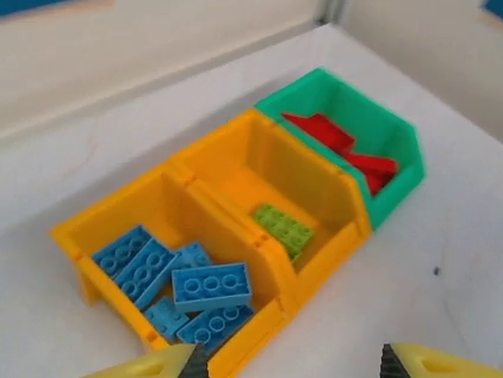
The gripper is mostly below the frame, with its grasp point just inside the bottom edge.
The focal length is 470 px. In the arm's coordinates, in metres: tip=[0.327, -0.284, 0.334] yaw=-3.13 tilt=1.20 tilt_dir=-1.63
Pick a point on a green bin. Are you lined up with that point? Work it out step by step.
Green bin: pixel (399, 186)
Going straight down, the gripper lands: below the image
Error right in the image ≈ 0.169 m
Error up in the image ≈ 0.319 m
Image right, in the arm's axes = (cos(yaw), sin(yaw)) = (cos(-3.13), sin(-3.13)) = (-1.000, -0.012)
Image up, in the arm's axes = (-sin(yaw), cos(yaw)) = (0.012, -1.000)
Move = error right * image right + error up * image up = 0.169 * (-1.000, -0.012) + 0.319 * (0.012, -1.000) = (-0.165, -0.321) m
Goal = tip + move = (0.327, -0.284) + (-0.165, -0.321) = (0.162, -0.605) m
Length of the move = sqrt((-0.165)^2 + (-0.321)^2) = 0.361 m
Lined up (within 0.02 m)? 0.361 >= 0.02, so no
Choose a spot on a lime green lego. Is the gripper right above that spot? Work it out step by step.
Lime green lego: pixel (283, 228)
Going straight down, the gripper lands: below the image
Error right in the image ≈ 0.041 m
Error up in the image ≈ 0.265 m
Image right, in the arm's axes = (cos(yaw), sin(yaw)) = (cos(-3.13), sin(-3.13)) = (-1.000, -0.012)
Image up, in the arm's axes = (-sin(yaw), cos(yaw)) = (0.012, -1.000)
Move = error right * image right + error up * image up = 0.041 * (-1.000, -0.012) + 0.265 * (0.012, -1.000) = (-0.038, -0.265) m
Goal = tip + move = (0.327, -0.284) + (-0.038, -0.265) = (0.289, -0.549) m
Length of the move = sqrt((-0.038)^2 + (-0.265)^2) = 0.268 m
Lined up (within 0.02 m)? 0.268 >= 0.02, so no
